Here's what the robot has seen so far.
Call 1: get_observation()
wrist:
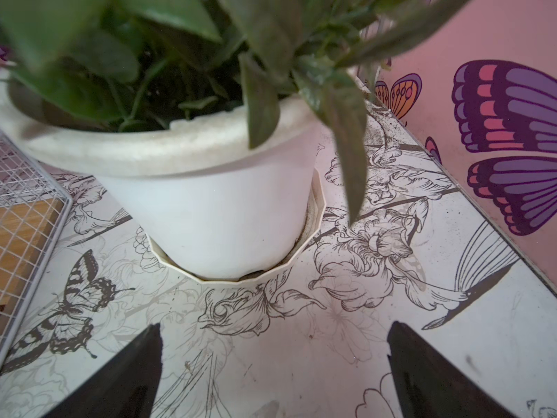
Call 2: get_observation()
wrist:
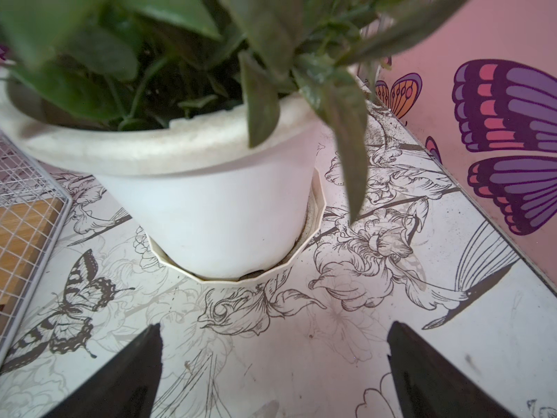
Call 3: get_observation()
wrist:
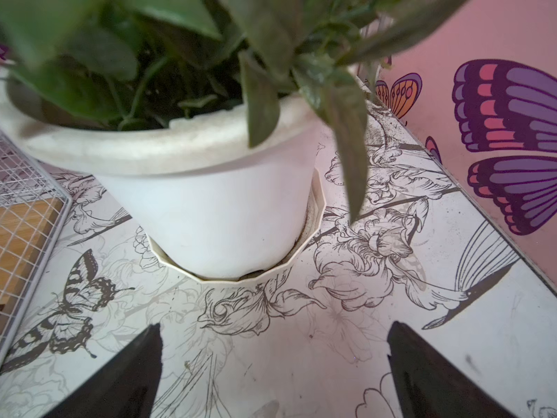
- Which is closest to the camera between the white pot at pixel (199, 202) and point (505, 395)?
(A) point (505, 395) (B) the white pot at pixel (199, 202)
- (B) the white pot at pixel (199, 202)
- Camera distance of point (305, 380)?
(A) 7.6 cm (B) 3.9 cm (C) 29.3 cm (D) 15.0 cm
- (D) 15.0 cm
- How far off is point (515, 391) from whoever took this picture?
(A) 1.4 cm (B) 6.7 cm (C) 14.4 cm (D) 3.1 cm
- (C) 14.4 cm
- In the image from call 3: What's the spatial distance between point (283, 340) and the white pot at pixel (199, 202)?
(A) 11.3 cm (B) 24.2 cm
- (A) 11.3 cm
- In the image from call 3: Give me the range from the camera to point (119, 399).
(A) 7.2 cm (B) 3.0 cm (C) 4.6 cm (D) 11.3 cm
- (A) 7.2 cm
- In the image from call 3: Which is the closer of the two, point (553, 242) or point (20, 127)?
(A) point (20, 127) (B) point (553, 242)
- (A) point (20, 127)
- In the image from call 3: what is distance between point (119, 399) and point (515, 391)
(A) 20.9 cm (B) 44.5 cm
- (A) 20.9 cm
